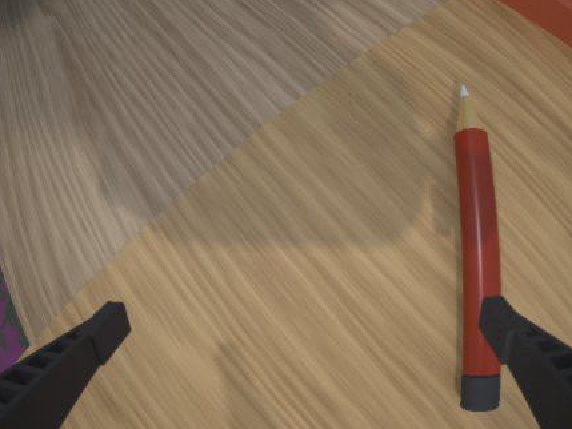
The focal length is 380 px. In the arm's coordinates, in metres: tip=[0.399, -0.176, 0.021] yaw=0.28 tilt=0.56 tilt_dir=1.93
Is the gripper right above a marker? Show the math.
Marker: pixel (476, 257)
Where the gripper would land: (313, 321)
Offset right in the picture ≈ 0.065 m
Offset up in the picture ≈ 0.021 m
Picture right, in the arm's axes = (cos(yaw), sin(yaw)) = (cos(0.28), sin(0.28)) = (0.961, 0.276)
Picture up, in the arm's axes = (-sin(yaw), cos(yaw)) = (-0.276, 0.961)
Move = offset right * picture right + offset up * picture up = 0.065 * (0.961, 0.276) + 0.021 * (-0.276, 0.961) = (0.057, 0.038) m
New position = tip + move = (0.399, -0.176) + (0.057, 0.038) = (0.456, -0.138) m
Length of the move = sqrt(0.057^2 + 0.038^2) = 0.069 m
Lined up (within 0.02 m)? 0.069 >= 0.02, so no
